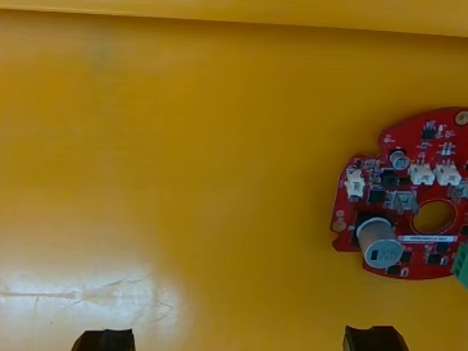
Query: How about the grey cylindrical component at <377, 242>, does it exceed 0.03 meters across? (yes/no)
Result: no
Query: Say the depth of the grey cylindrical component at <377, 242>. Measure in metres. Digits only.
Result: 0.20
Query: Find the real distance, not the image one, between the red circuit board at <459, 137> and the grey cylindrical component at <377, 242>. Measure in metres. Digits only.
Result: 0.05
